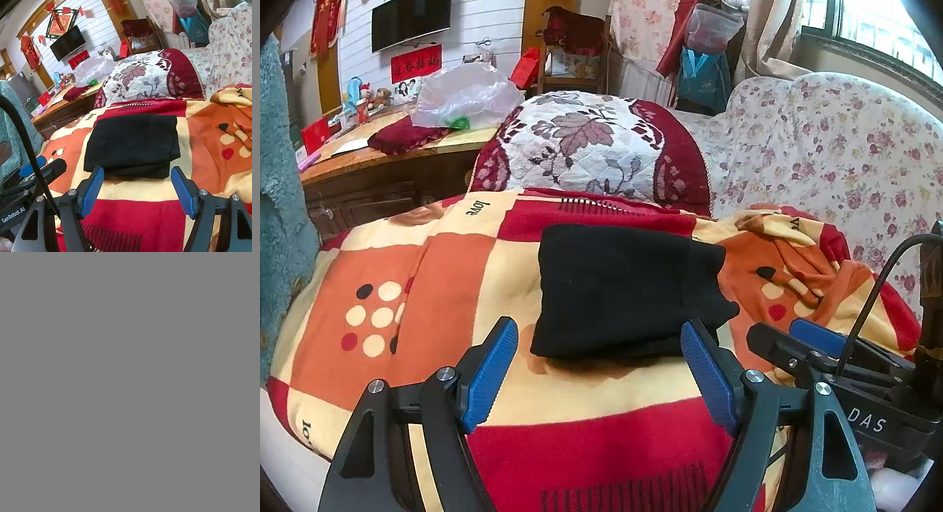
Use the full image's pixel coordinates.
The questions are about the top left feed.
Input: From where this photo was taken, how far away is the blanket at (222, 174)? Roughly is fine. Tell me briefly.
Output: Approximately 170 millimetres.
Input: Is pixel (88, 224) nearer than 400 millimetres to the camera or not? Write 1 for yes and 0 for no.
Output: 1
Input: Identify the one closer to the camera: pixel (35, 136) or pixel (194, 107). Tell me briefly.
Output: pixel (194, 107)
